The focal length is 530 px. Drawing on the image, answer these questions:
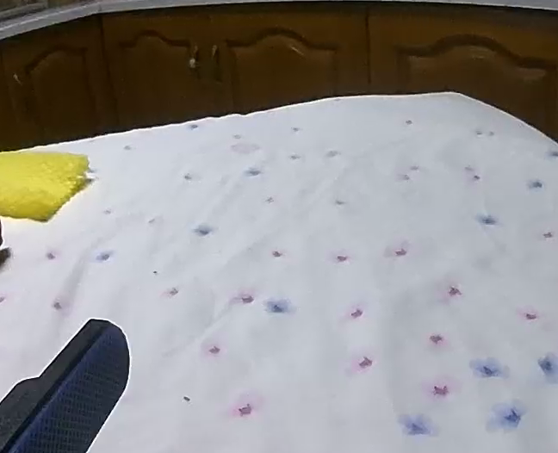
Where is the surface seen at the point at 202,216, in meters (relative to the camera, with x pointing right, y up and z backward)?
(-0.058, 0.007, -0.400)

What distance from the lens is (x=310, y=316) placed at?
0.933 feet

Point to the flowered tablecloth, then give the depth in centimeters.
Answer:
(333, 259), 33.2 centimeters

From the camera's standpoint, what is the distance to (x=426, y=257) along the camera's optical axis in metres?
0.320

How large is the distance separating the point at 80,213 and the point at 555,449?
0.384 metres

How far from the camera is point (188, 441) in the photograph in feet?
0.707

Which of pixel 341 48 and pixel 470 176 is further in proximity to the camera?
pixel 341 48

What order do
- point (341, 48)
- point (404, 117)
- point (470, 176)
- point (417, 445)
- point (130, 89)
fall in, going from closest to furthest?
point (417, 445) → point (470, 176) → point (404, 117) → point (341, 48) → point (130, 89)

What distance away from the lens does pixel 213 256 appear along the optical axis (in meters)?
0.349

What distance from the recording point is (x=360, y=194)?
408 mm

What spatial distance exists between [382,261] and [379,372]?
9.8 centimetres

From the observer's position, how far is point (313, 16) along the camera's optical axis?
1074 millimetres

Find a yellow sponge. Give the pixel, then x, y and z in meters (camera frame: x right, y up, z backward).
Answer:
[36, 183], at (-0.225, 0.034, -0.456)

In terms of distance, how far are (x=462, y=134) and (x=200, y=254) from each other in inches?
10.94

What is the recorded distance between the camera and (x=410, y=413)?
0.215 metres

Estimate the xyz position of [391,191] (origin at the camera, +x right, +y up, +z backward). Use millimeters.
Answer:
(87, 27, -405)

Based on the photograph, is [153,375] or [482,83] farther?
[482,83]

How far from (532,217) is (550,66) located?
63.4cm

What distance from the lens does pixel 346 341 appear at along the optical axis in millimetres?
263
